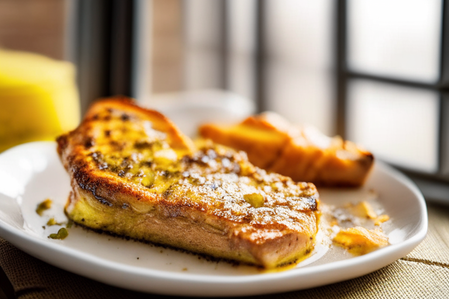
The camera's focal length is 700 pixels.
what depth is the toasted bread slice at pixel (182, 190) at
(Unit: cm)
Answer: The depth is 31.7 cm.
